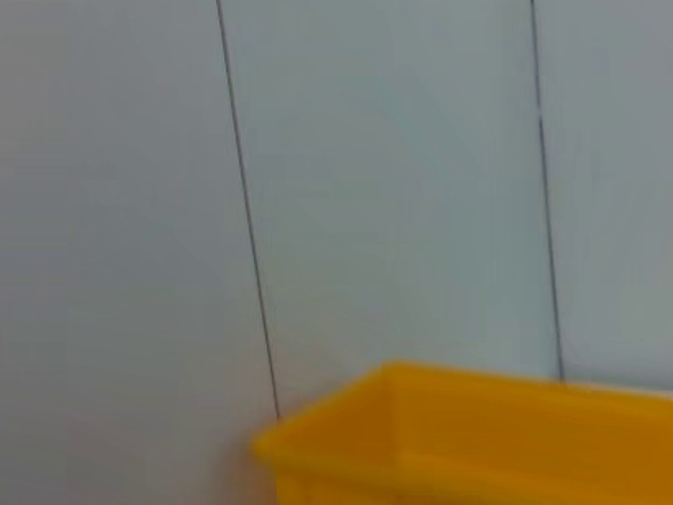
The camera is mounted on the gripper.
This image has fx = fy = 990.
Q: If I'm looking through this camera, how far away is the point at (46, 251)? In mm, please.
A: Around 463 mm.
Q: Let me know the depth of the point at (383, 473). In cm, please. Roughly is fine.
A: Around 50 cm.
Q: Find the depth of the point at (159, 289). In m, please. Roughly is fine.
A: Somewhere near 0.52 m.
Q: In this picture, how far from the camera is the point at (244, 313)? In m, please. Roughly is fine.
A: Maybe 0.58 m.
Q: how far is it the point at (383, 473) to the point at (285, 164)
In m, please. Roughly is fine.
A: Roughly 0.20 m.
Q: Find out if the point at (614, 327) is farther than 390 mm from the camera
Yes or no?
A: Yes.
